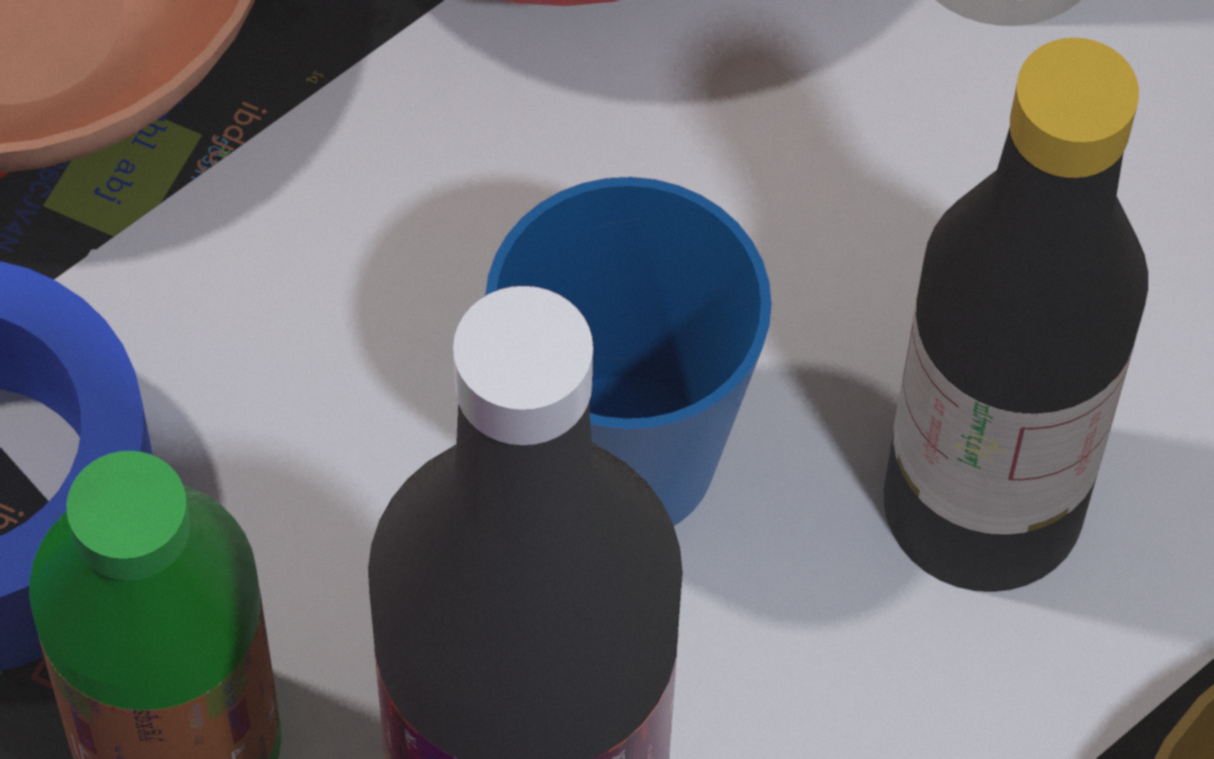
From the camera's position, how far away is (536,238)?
1.106 metres

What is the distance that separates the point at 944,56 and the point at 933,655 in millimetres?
205

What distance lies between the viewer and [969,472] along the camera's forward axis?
1.090m

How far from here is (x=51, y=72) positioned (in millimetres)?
1228

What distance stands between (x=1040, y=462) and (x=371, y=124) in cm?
26.2

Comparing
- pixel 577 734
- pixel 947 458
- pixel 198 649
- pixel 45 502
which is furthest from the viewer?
pixel 45 502

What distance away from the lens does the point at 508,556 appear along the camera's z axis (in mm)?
902

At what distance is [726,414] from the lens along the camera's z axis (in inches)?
43.09

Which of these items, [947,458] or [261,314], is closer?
[947,458]

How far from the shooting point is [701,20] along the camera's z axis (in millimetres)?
1244

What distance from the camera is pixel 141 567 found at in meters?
0.991

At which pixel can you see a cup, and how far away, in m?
(652,319), 1.155 m

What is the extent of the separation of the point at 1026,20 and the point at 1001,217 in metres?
0.251

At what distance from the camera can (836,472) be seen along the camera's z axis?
117.2cm

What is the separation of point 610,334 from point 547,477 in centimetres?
29.1

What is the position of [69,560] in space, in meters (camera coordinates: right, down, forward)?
(-0.138, 0.046, 1.011)

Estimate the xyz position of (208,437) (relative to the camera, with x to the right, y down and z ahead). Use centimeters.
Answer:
(-11.9, 1.7, 117.4)
